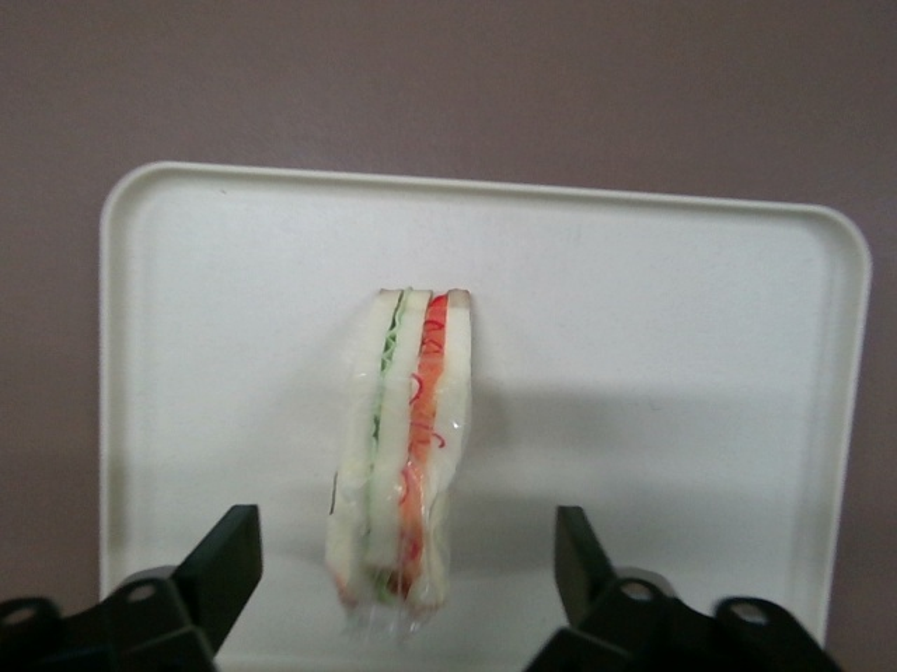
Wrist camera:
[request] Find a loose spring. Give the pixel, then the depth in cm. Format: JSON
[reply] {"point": null, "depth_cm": null}
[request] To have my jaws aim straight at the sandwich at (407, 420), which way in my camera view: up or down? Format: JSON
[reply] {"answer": "up"}
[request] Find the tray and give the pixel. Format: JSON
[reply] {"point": [674, 349]}
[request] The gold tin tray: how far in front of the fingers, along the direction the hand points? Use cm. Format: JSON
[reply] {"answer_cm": null}
